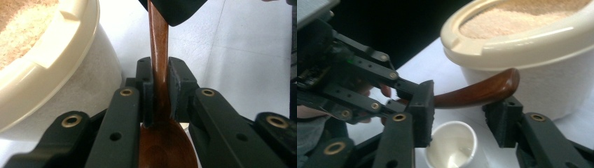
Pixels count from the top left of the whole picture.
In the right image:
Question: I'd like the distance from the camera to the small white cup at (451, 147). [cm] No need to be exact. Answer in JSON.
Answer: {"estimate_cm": 21}

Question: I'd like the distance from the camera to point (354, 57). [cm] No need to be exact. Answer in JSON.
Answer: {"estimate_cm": 14}

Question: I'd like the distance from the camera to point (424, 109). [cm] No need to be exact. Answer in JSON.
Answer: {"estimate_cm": 7}

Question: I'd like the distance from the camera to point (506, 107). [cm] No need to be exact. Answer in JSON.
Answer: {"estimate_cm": 7}

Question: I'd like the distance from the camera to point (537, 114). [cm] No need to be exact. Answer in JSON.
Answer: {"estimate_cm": 7}

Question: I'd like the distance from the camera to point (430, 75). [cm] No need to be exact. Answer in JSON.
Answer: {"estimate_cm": 43}

